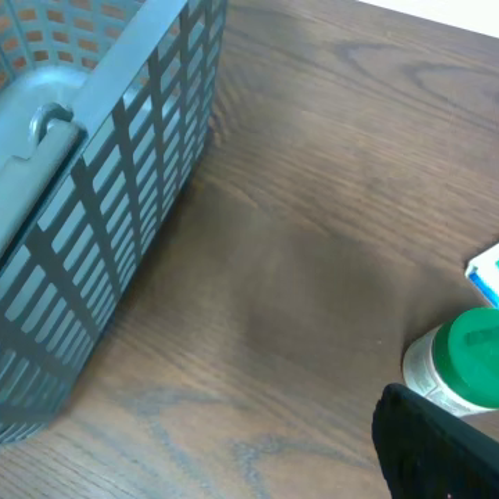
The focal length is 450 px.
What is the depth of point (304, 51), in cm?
54.0
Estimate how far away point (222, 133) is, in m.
0.492
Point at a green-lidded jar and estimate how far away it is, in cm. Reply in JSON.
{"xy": [476, 365], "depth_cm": 29.7}
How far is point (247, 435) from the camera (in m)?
0.362
